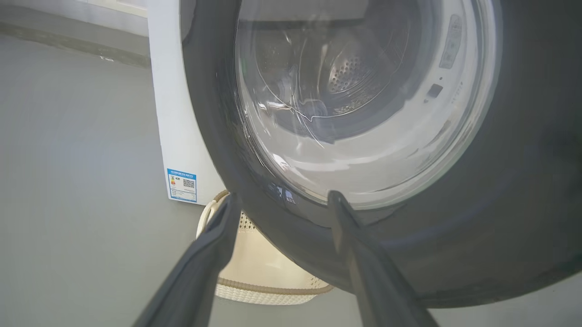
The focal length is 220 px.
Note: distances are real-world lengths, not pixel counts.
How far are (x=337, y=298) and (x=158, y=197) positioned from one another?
493 millimetres

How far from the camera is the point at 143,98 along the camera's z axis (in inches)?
32.93

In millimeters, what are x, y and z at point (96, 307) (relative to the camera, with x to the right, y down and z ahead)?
(-338, 257, 366)

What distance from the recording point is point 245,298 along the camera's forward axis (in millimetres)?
382

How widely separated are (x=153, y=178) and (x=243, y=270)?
1.128 ft

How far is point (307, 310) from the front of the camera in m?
0.459

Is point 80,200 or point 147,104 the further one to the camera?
point 147,104

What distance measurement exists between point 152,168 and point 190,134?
287 millimetres

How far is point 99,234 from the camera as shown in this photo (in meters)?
0.455

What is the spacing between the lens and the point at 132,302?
15.24 inches

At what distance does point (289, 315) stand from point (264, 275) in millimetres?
94

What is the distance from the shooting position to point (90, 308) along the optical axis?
0.362m

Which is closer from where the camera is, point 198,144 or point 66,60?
point 198,144

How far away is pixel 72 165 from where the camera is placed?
55.0 centimetres

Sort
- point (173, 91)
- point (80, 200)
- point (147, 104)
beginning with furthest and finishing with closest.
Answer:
point (147, 104), point (80, 200), point (173, 91)

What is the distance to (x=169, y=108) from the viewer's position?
15.17 inches

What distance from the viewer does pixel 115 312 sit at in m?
0.369

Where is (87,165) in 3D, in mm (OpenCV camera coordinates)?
(-534, 17, 566)

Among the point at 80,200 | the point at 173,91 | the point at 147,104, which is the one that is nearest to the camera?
the point at 173,91

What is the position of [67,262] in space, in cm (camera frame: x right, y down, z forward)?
(-42.4, 19.6, 40.0)

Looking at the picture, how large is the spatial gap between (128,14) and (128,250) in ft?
3.379

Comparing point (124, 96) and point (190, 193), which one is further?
point (124, 96)

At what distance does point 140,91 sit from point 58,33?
43.0cm
